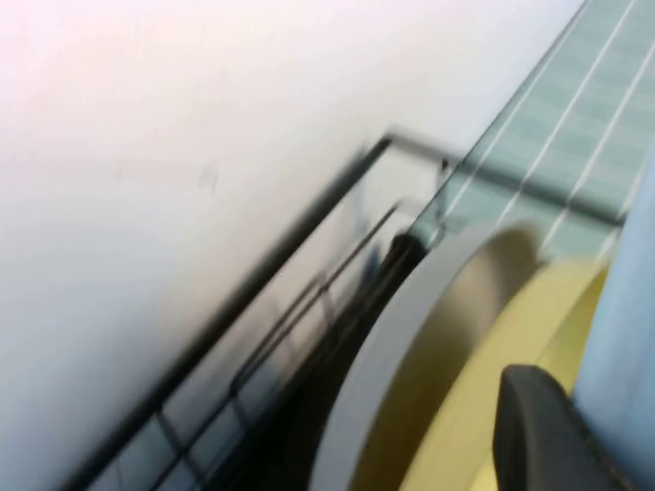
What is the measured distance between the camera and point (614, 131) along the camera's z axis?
607 mm

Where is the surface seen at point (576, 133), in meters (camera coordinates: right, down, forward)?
(0.236, -0.106, 0.613)

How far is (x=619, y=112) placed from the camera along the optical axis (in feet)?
2.05

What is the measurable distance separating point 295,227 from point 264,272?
3.3 cm

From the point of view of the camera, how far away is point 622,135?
0.60m

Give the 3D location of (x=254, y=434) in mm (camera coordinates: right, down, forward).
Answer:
(-49, 128, 432)

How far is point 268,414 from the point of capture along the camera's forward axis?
44.1cm

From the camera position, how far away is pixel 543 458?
82 mm

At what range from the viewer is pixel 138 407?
0.32 meters

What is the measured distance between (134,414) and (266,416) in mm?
134

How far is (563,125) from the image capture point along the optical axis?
0.62 m

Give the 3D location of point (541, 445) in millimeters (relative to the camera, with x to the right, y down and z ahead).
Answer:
(28, 26, 85)

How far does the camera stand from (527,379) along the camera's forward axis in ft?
0.35

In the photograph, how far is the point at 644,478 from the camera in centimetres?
9.5

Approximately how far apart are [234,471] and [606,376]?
1.180 feet
